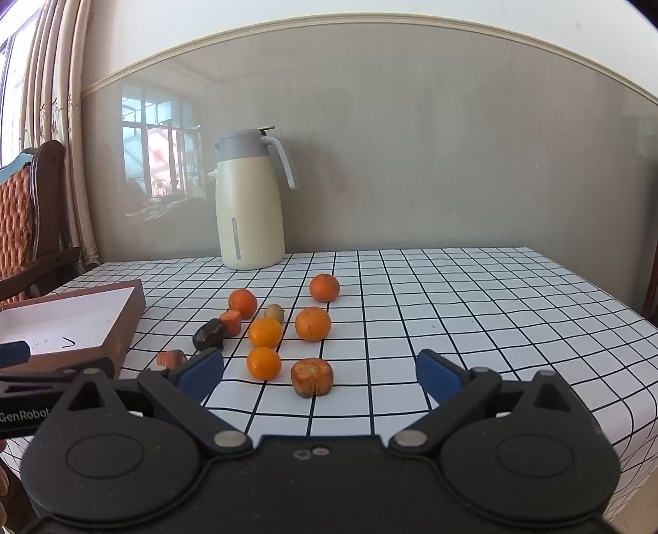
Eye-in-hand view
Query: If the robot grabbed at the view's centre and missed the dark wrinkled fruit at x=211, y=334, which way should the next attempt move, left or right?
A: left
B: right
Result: A
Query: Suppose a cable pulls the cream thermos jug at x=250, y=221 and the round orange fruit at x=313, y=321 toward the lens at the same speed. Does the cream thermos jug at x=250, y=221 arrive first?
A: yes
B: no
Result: B
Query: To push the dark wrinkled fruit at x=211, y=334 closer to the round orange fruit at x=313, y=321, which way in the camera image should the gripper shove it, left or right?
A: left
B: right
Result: B
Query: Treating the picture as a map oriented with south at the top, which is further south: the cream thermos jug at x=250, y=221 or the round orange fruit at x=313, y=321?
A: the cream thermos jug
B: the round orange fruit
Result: A
